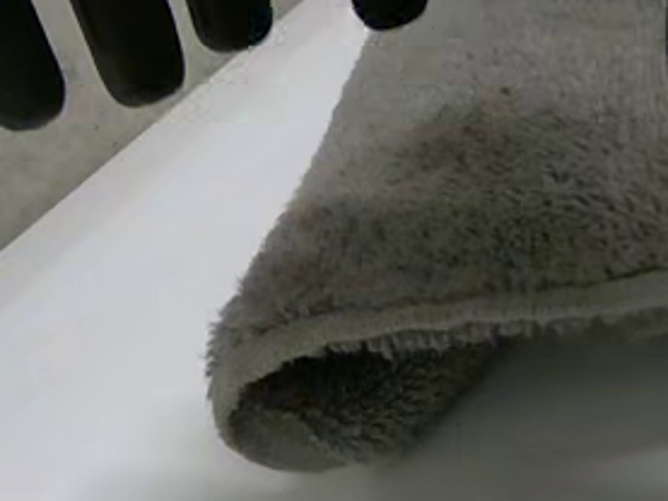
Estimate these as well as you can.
Let me know whether pixel x=83, y=85 is farther from the camera than 13 inches. Return JSON. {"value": true}
From the camera, how far is pixel x=61, y=119 in inches? Return JSON. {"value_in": 27}
Is pixel x=90, y=261 less than 16 inches away from where the picture was taken? Return JSON. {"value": false}
Pixel x=625, y=444 or pixel x=150, y=217, which one's closer? Return JSON. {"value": "pixel x=625, y=444"}
Depth to pixel x=80, y=357, please. (in inches) Return JSON. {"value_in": 17}
camera to pixel x=116, y=487 distance pls
(in inches) Return JSON. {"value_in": 13}
